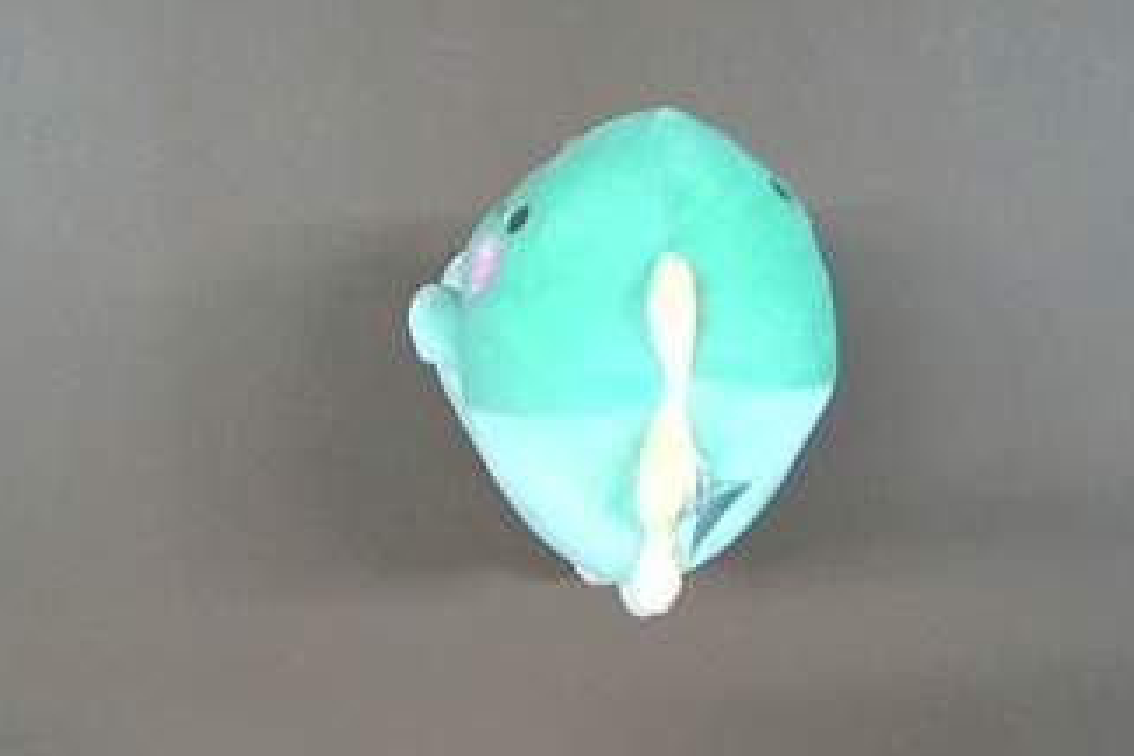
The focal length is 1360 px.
* **the green dinosaur plush grip opening:** 11 centimetres
* **lens-to-green dinosaur plush distance:** 34 centimetres
